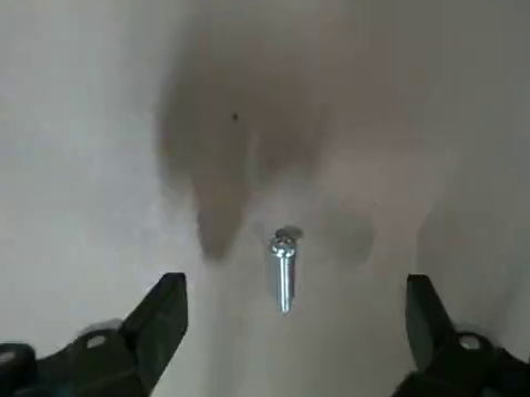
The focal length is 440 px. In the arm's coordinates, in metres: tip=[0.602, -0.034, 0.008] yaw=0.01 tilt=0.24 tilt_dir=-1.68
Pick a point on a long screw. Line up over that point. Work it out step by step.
Long screw: at (284, 267)
Where the gripper would land: (301, 269)
Error right in the image ≈ -0.006 m
Error up in the image ≈ 0.004 m
Image right, in the arm's axes = (cos(yaw), sin(yaw)) = (cos(0.01), sin(0.01)) = (1.000, 0.010)
Image up, in the arm's axes = (-sin(yaw), cos(yaw)) = (-0.010, 1.000)
Move = error right * image right + error up * image up = -0.006 * (1.000, 0.010) + 0.004 * (-0.010, 1.000) = (-0.006, 0.004) m
New position = tip + move = (0.602, -0.034) + (-0.006, 0.004) = (0.596, -0.030) m
Distance to move = sqrt((-0.006)^2 + 0.004^2) = 0.007 m
Already lined up (within 0.02 m)? 0.007 < 0.02, so yes
